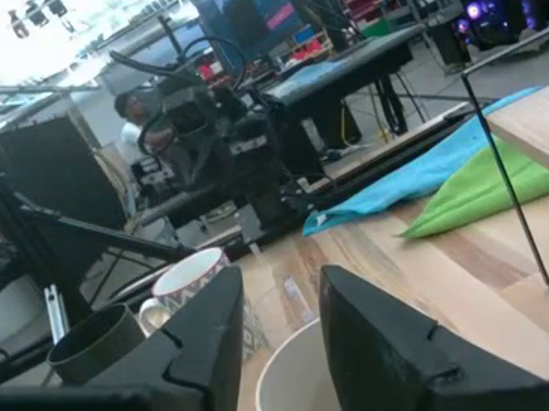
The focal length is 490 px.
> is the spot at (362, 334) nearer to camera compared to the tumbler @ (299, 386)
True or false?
True
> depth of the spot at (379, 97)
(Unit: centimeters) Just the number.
149.1
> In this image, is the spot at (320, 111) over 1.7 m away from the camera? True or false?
False
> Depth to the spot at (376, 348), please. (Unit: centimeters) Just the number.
7.5
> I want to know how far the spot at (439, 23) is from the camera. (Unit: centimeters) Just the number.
541.4
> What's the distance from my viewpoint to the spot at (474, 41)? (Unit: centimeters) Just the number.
514.4
